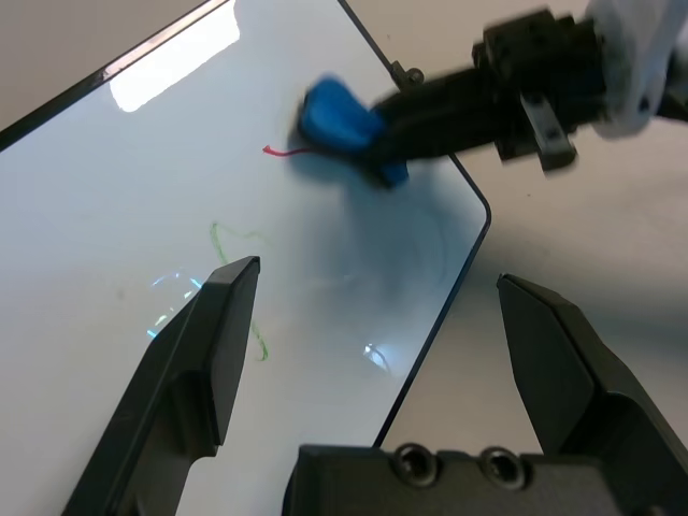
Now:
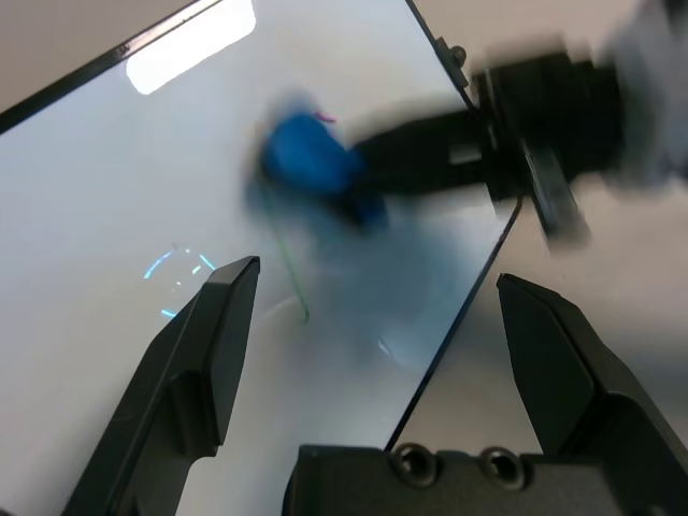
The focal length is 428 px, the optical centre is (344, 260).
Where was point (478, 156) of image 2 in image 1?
moved
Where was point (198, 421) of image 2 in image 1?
on the gripper
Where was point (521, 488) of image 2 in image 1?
on the gripper
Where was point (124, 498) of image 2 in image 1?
on the gripper
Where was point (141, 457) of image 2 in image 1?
on the gripper
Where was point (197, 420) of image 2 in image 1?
on the gripper
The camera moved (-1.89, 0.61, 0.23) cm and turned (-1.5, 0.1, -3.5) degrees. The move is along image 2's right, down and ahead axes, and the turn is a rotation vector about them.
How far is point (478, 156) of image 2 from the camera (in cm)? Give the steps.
In image 1: it moved, so can't triangulate
Depth ≈ 18.9 cm
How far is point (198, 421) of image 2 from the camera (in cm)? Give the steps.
In image 1: it moves with the camera, so can't triangulate
Depth ≈ 8.4 cm
